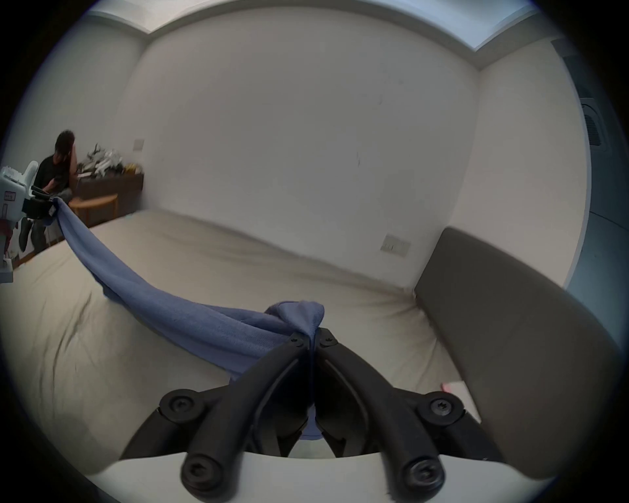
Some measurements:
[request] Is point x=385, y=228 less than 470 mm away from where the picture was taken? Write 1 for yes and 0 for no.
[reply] 0
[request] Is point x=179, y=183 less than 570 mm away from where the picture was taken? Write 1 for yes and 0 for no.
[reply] 0
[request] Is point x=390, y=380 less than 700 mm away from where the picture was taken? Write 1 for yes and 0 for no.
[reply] 1
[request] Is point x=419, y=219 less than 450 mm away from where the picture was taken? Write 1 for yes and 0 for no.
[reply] 0
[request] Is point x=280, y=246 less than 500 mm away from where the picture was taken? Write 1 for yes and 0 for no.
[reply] 0
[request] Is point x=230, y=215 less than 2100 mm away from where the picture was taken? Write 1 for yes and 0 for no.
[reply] 1
